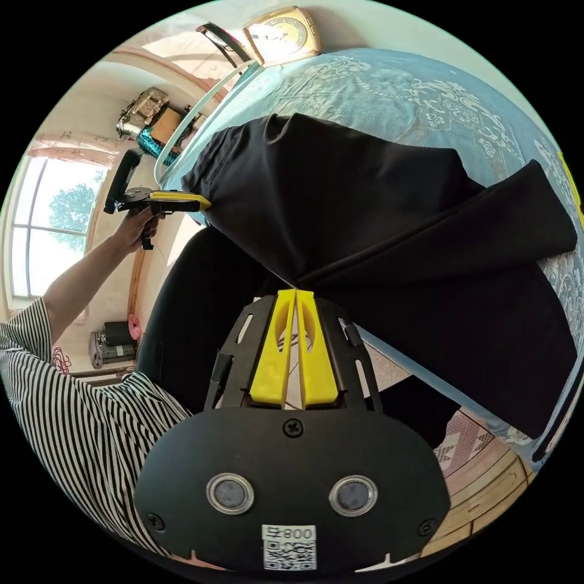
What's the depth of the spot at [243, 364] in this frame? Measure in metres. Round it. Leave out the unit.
0.07
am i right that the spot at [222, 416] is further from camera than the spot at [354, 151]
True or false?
false
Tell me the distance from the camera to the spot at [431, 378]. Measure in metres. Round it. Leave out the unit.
0.15
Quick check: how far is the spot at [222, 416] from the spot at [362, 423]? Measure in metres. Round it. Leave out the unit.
0.05
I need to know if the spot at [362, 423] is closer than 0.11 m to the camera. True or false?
true
